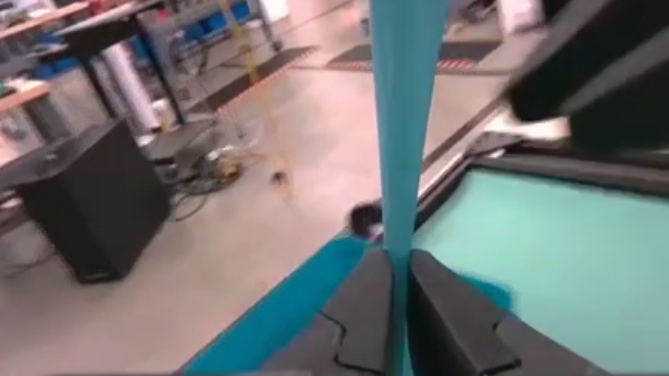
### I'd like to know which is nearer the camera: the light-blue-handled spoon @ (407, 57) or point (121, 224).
the light-blue-handled spoon @ (407, 57)

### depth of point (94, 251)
7.4ft

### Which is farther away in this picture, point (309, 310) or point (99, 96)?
point (99, 96)

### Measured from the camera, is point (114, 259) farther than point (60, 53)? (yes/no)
no

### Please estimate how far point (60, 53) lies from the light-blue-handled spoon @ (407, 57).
11.0ft

